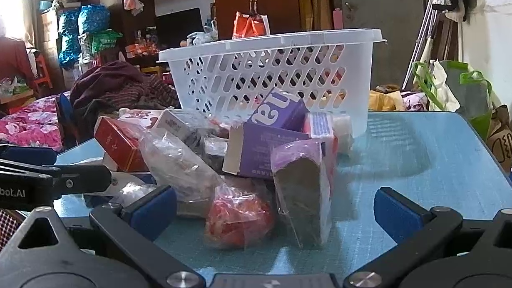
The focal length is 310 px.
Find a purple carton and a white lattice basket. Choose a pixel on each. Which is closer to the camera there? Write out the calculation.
Purple carton: at (284, 110), depth ≈ 29.4 cm
White lattice basket: at (275, 71), depth ≈ 35.4 cm
Compare the depths: 29.4 < 35.4
Closer: purple carton
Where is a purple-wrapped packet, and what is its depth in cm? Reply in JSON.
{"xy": [304, 194], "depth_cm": 17.7}
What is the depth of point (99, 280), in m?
0.050
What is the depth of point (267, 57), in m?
0.346
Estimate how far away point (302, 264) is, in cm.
17.6
